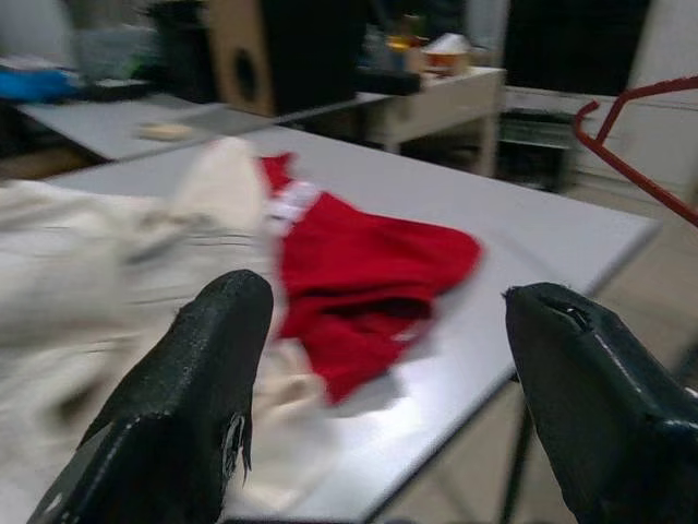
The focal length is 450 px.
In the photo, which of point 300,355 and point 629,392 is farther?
point 300,355

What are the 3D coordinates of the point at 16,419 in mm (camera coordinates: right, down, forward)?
(-157, 73, 206)

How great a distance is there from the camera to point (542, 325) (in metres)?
0.082

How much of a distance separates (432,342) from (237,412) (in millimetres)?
272

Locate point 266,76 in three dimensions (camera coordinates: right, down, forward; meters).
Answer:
(-0.181, -0.400, 0.935)

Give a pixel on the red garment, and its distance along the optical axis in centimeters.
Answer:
[365, 269], 35.4 centimeters

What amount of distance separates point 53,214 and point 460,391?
386mm

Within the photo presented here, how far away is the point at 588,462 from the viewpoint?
0.226 feet

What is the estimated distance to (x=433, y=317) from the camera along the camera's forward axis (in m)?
0.332

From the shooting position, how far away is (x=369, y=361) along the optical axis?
29.0 cm

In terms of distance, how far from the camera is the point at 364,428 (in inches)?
10.74

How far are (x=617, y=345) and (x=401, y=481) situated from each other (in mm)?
207

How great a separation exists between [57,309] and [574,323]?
294 millimetres

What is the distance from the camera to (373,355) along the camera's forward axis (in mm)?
290

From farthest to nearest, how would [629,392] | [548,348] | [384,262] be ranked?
[384,262], [548,348], [629,392]

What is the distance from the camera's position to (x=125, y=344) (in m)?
0.281

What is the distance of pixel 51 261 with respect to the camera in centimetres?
29.8

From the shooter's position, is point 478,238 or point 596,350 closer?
point 596,350
